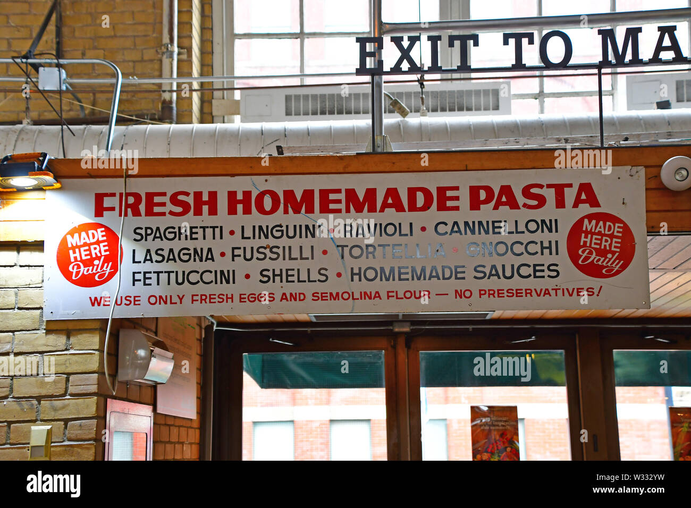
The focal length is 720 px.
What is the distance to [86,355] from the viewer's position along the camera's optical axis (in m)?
3.35

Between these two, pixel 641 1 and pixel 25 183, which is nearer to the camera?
pixel 25 183

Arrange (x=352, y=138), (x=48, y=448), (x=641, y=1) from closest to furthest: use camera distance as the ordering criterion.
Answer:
(x=48, y=448)
(x=352, y=138)
(x=641, y=1)

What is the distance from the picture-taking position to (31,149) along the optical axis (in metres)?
5.19

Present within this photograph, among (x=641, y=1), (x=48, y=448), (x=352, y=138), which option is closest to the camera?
(x=48, y=448)

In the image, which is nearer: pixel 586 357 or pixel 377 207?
pixel 377 207

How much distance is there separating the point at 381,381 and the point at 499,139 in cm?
221

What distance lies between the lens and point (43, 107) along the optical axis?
19.6ft

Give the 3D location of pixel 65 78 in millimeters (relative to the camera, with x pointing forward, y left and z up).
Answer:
(5273, 2058, 1288)

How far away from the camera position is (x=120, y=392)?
3.56 m

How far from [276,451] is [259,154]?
7.88 ft

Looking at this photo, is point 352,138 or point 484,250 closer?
point 484,250

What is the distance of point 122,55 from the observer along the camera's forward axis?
6.14 m

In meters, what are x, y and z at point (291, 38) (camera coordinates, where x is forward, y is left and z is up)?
(6.75, 0.51, 2.03)

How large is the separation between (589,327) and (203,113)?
3824mm

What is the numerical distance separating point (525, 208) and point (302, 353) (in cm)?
298

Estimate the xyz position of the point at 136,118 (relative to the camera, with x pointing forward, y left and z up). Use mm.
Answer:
(5930, 1725, 1123)

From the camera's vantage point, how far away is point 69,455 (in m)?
3.21

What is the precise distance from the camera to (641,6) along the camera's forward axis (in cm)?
662

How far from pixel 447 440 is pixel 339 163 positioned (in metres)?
3.03

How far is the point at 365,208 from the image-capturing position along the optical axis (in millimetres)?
3541

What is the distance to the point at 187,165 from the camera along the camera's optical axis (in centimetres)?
361

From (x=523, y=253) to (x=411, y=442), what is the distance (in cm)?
278
